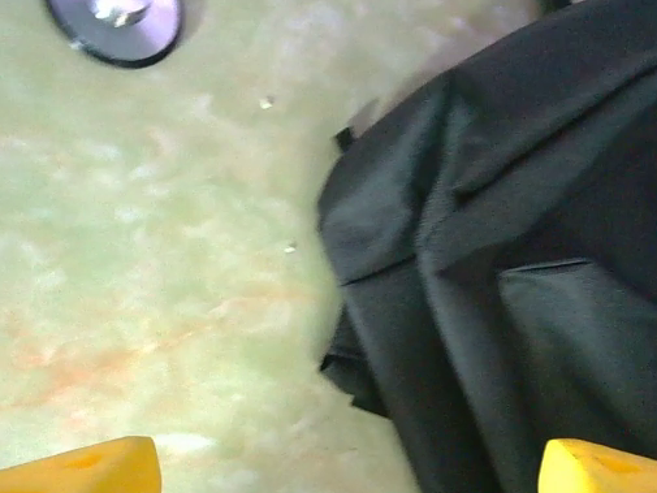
Sharing only one half of the picture, right or left, which half would mostly leave out the round dark-rimmed disc seen at (119, 12)? -> Right
Which side of centre would the backpack seen at (541, 237) appear on in a copy of this photo wrongly mirrored left-to-right twice, left or right? -> Right
Should a hand pushing the round dark-rimmed disc seen at (119, 12) toward the gripper rest on its right side, camera's view? -> No
